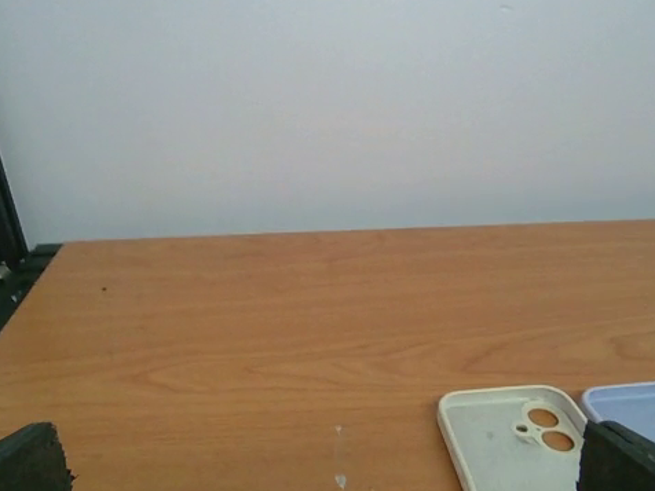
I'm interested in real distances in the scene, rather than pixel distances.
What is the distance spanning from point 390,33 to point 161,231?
28.5 cm

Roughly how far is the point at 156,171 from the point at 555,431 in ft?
1.300

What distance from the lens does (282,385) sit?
12.68 inches

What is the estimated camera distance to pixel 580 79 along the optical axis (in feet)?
1.675

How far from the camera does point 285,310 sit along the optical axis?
39.5 cm

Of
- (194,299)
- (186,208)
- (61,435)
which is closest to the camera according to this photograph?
(61,435)

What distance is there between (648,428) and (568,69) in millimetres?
343

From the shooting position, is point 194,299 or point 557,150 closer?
point 194,299

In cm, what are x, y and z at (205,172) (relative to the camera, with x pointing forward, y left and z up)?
(51.2, 11.6, 6.9)

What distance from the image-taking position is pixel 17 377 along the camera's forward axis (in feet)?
1.067

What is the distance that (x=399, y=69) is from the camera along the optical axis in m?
0.488

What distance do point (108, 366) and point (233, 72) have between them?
0.895 ft

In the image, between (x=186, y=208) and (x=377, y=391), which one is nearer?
(x=377, y=391)

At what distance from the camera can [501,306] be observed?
403 mm

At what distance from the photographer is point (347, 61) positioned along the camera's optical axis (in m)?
0.479

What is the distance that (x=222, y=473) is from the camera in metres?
0.263

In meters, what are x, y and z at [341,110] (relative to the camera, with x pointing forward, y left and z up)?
(0.499, -0.013, 0.124)

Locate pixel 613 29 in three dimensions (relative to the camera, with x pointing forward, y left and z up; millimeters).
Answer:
(493, -257, 194)

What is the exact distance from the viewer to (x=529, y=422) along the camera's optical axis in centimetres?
29.2

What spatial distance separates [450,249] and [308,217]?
145mm

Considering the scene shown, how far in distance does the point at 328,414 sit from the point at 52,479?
8.85 inches

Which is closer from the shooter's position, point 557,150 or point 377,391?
point 377,391

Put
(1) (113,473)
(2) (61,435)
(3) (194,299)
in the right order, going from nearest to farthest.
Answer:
(1) (113,473) < (2) (61,435) < (3) (194,299)
